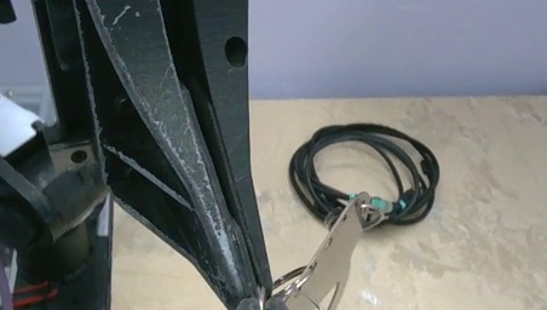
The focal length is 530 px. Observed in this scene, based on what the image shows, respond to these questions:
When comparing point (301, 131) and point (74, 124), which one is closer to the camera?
point (74, 124)

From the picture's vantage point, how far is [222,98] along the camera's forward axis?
165 mm

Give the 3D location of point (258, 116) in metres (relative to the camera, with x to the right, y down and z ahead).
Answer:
(-0.020, -0.049, 0.705)

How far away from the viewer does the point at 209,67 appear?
0.16 m

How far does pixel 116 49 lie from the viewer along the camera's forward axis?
5.98 inches

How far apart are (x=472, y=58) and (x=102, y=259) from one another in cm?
59.7

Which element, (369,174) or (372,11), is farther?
(372,11)

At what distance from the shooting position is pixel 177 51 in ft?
0.55

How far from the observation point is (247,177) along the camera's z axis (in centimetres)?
16.6

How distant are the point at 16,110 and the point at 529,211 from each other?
0.56 metres

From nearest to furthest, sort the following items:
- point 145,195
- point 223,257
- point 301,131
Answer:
point 223,257 → point 145,195 → point 301,131

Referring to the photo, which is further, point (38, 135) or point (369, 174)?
point (369, 174)

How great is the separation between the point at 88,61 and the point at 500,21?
2.357 feet

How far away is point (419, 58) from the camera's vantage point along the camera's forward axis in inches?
30.46

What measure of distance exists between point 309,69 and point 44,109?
356mm

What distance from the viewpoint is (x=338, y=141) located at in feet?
2.21

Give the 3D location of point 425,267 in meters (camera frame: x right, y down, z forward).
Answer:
(0.160, 0.118, 0.546)

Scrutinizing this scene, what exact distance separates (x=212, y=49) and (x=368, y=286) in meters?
0.41

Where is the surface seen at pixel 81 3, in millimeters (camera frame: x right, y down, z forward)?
(-56, -44, 158)

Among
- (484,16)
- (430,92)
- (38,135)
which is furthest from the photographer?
(430,92)

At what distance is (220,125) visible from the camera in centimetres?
16.4

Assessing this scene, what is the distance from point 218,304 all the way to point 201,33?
0.37m

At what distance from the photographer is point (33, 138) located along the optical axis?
15.98 inches
